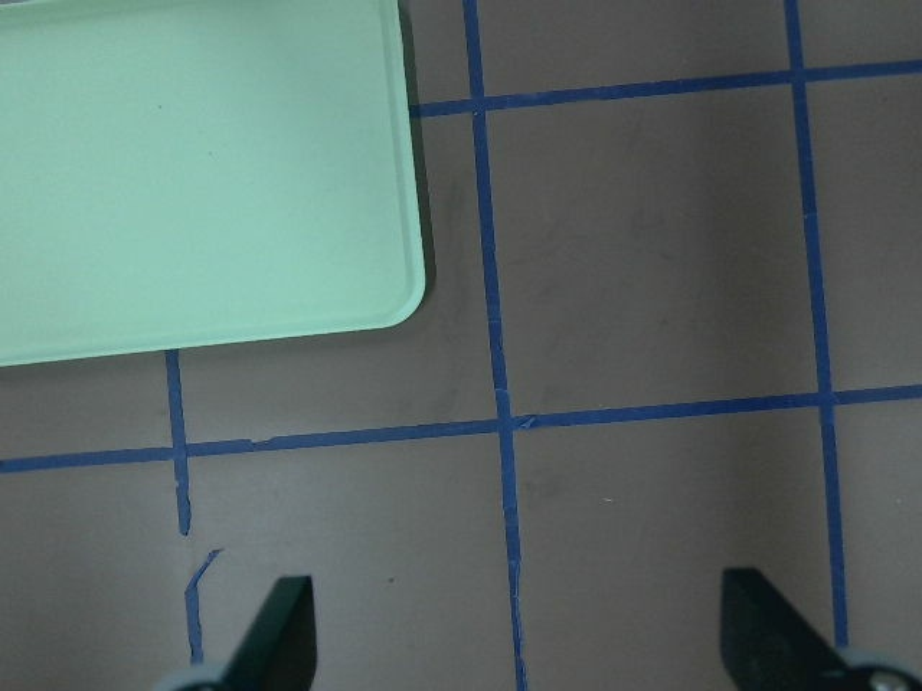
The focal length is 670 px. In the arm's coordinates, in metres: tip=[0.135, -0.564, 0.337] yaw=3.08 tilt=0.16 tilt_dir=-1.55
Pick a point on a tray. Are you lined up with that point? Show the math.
Tray: at (209, 183)
Going straight down, the gripper lands at: (491, 450)
Gap right in the image ≈ -0.204 m
Gap up in the image ≈ 0.201 m
Image right, in the arm's axes = (cos(yaw), sin(yaw)) = (cos(3.08), sin(3.08)) = (-0.998, 0.062)
Image up, in the arm's axes = (-sin(yaw), cos(yaw)) = (-0.062, -0.998)
Move = gap right × image right + gap up × image up = -0.204 × (-0.998, 0.062) + 0.201 × (-0.062, -0.998) = (0.191, -0.213) m
Target = tip + move = (0.135, -0.564) + (0.191, -0.213) = (0.326, -0.777) m
Distance to move = √(0.191² + (-0.213)²) = 0.286 m
Lined up (within 0.02 m)? 0.286 ≥ 0.02, so no
